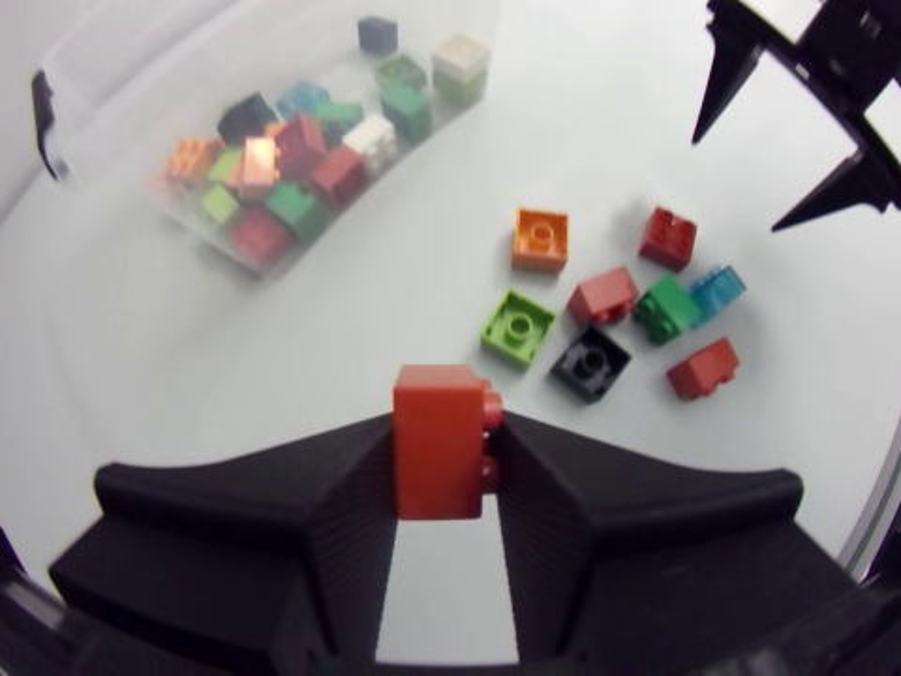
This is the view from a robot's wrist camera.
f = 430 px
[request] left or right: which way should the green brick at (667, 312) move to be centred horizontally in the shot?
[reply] left
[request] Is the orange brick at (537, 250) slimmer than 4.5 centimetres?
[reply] Yes
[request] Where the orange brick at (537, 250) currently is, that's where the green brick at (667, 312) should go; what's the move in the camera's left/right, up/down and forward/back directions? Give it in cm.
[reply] 7 left, then 4 up, then 3 forward
